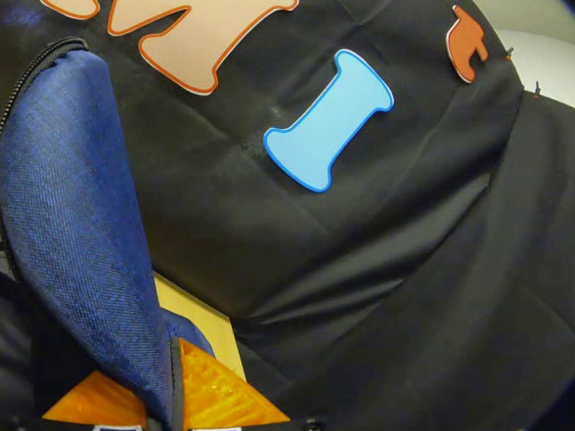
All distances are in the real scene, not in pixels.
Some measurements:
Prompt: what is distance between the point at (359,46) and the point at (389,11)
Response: 0.156 metres.

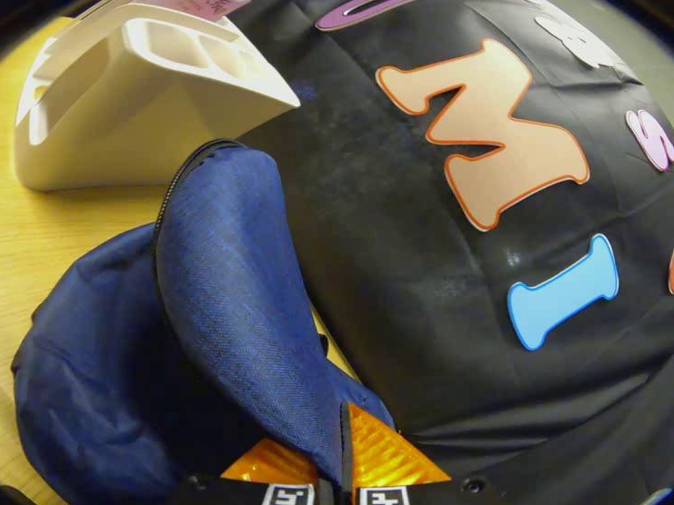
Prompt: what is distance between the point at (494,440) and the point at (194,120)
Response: 0.867 metres.

